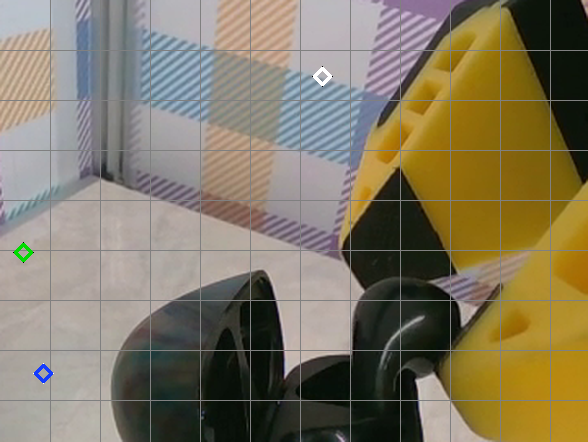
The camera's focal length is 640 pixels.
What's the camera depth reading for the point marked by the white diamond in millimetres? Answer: 698
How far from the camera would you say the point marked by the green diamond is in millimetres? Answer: 613
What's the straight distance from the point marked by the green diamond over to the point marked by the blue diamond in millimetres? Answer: 168
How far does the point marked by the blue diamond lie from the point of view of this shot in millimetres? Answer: 483
